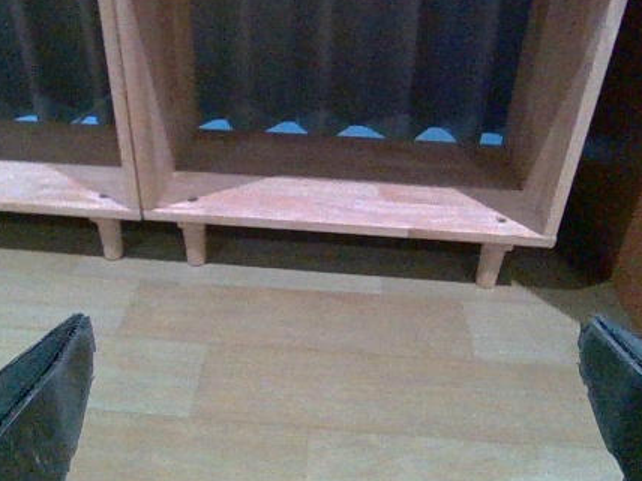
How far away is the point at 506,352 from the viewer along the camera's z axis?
33.73 inches

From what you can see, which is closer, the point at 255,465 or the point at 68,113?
the point at 255,465

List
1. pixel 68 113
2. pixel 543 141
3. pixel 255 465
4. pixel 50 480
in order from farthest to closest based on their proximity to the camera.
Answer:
pixel 68 113
pixel 543 141
pixel 255 465
pixel 50 480

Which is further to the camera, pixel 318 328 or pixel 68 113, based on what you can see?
pixel 68 113

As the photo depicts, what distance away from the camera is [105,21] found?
72.2 centimetres

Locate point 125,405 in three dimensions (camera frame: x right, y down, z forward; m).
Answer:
(-0.251, 0.211, 0.764)

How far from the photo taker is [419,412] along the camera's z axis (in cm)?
77.7

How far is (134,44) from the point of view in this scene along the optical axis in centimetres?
74.8

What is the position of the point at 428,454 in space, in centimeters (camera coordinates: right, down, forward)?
(12.6, 25.3, 72.9)

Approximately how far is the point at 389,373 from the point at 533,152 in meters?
0.41

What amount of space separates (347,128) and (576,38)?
0.47 meters

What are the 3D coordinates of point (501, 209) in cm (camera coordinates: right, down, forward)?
(27.9, -5.0, 94.4)

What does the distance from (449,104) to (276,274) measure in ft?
1.52

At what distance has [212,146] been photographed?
3.568 feet

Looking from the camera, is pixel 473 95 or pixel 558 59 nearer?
pixel 558 59

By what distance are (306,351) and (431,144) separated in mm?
473

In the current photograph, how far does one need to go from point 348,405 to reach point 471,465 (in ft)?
0.53

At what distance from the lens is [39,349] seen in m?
0.09

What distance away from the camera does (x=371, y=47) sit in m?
1.06

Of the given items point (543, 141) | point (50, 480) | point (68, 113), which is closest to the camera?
point (50, 480)

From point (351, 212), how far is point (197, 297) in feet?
0.90

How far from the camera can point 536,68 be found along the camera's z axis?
3.013 ft

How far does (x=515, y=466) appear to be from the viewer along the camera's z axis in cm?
71.9
